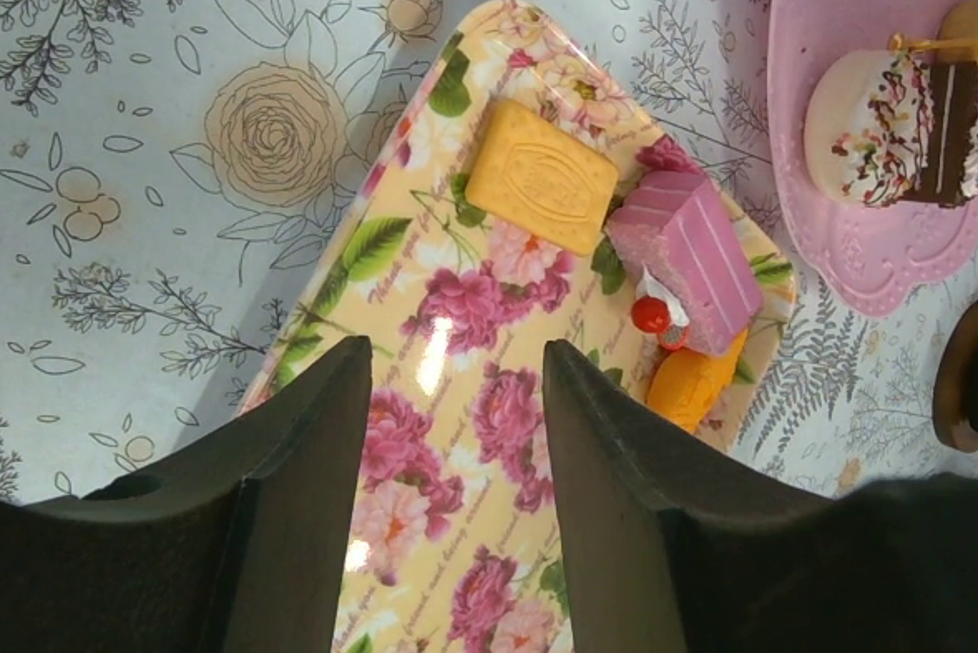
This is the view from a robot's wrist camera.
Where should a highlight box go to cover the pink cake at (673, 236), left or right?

Right.

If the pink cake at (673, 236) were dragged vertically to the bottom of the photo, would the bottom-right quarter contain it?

Yes.

